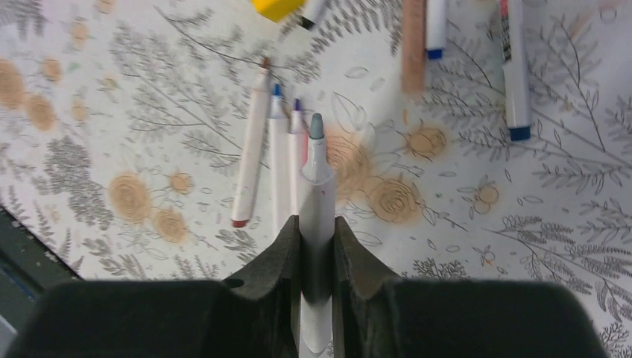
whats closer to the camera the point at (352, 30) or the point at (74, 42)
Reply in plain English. The closer one is the point at (352, 30).
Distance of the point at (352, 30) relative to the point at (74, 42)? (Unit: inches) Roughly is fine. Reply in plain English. About 8 inches apart.
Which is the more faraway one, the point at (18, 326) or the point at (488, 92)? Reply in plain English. I'd go with the point at (18, 326).
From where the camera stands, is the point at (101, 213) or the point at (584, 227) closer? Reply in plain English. The point at (584, 227), it seems.
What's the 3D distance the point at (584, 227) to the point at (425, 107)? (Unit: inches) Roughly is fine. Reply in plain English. They're about 4 inches apart.
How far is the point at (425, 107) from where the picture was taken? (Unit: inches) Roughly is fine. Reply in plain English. I'd say 7 inches.
